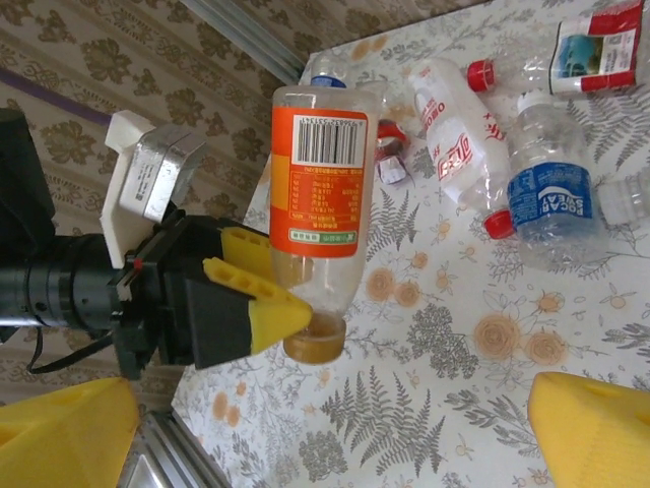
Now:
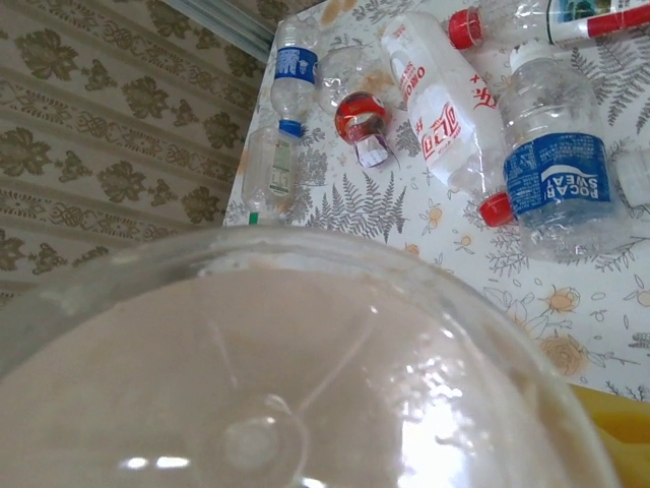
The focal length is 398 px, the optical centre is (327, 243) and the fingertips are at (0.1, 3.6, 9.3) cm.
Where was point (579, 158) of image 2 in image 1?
[569, 182]
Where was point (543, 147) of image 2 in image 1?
[541, 173]
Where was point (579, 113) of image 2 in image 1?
[571, 149]
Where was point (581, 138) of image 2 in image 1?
[571, 168]
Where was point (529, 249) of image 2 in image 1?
[525, 255]
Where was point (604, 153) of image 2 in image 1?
[590, 182]
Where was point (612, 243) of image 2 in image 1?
[593, 255]
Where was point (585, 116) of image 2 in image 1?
[575, 152]
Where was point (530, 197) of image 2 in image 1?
[528, 212]
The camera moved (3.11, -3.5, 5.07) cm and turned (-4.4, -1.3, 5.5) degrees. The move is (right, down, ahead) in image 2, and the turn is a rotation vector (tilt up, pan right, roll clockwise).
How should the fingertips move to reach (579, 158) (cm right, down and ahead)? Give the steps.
Same point in image 1: (569, 182)
Lens distortion: small
Corrected for the turn = (569, 182) rotated by (4.4, 1.3, -5.5) degrees = (577, 125)
Disparity in y = 125 - 158 = -33 px
Pixels from centre = 125 - 243 = -118 px
Depth = (focal length · move down - pixels from centre · move ahead) / disparity = (398 · (-3.5) - (-118) · 5.07) / (-33) = (-1393 - (-598.26)) / (-33) = -794.74 / (-33) = 24.1 cm
Right of the camera ≈ 15.5 cm
Down from the camera ≈ -5.2 cm
From the fingertips = (right, down, depth) - fingertips = (15.5, -5.2, 24.1) - (0.1, 3.6, 9.3) = (15.4, -8.8, 14.8) cm
Between the fingers? no
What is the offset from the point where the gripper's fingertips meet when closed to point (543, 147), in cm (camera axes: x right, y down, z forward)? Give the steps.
Same point in image 1: (541, 173)
Lens distortion: small
Corrected for the turn = (541, 173) rotated by (4.4, 1.3, -5.5) degrees = (547, 118)
Disparity in y = 118 - 147 = -29 px
Pixels from centre = 118 - 243 = -125 px
Depth = (focal length · move down - pixels from centre · move ahead) / disparity = (398 · (-3.5) - (-125) · 5.07) / (-29) = (-1393 - (-633.75)) / (-29) = -759.25 / (-29) = 26.2 cm
Right of the camera = (x - centre x) · depth / focal length = (543 - 327) · 26.2 / 398 = 14.2 cm
Down from the camera = (y - centre y) · depth / focal length = (147 - 243) · 26.2 / 398 = -6.3 cm
From the fingertips = (right, down, depth) - fingertips = (14.2, -6.3, 26.2) - (0.1, 3.6, 9.3) = (14.1, -9.9, 16.9) cm
Between the fingers? no
